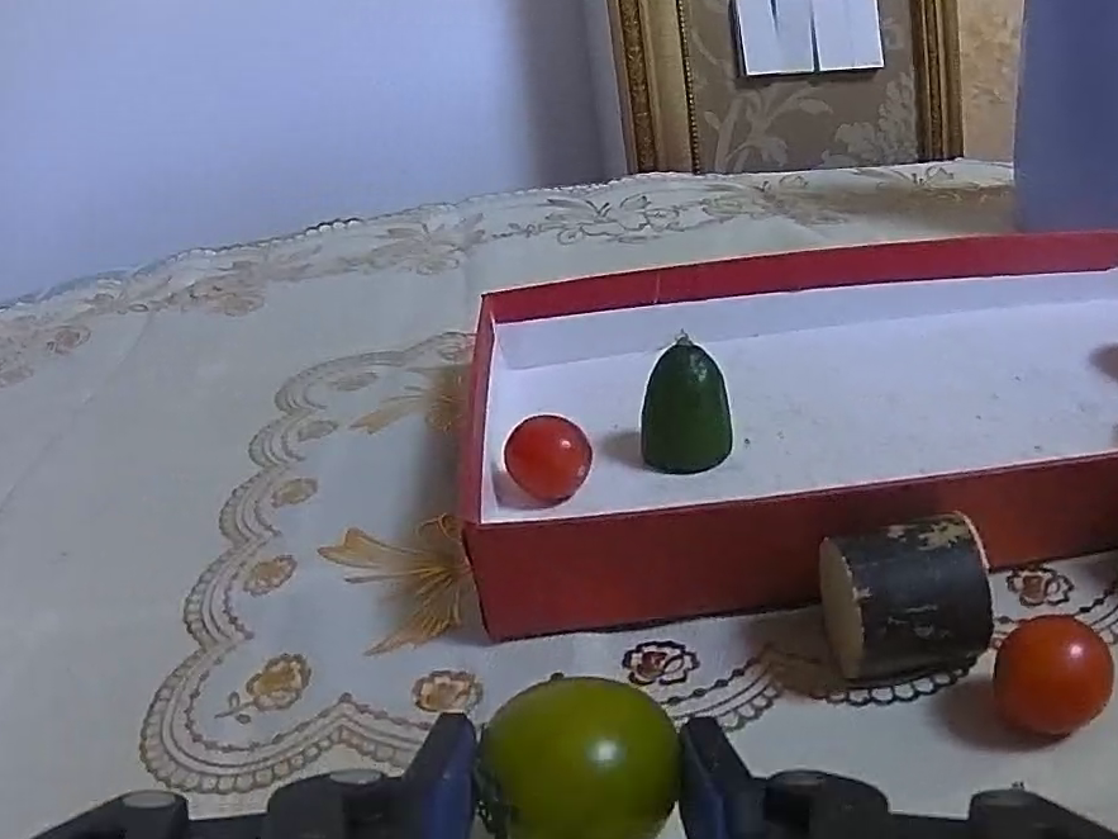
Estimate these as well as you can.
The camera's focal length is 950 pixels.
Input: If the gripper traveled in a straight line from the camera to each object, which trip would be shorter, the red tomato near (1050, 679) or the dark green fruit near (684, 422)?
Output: the red tomato
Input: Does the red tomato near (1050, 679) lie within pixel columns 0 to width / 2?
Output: no
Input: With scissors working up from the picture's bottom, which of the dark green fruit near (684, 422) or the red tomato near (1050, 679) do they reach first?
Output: the red tomato
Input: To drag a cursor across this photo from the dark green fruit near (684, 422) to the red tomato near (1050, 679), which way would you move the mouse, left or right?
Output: right
